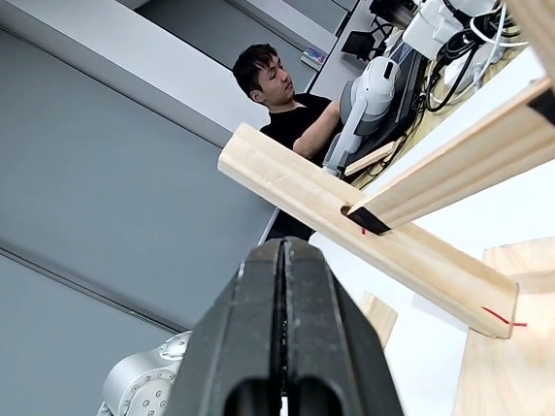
The estimated distance from the point at <451, 380> to the leaning leg at <459, 168> is 18.1 centimetres.
The camera is separated from the point at <486, 373> by 17.0 centimetres.
Given the point at <474, 60> and the leaning leg at <459, 168>, the farther one from the lens is the point at <474, 60>.
Between the point at <309, 295> and the point at <332, 190>, the one closer to the camera is the point at <309, 295>.
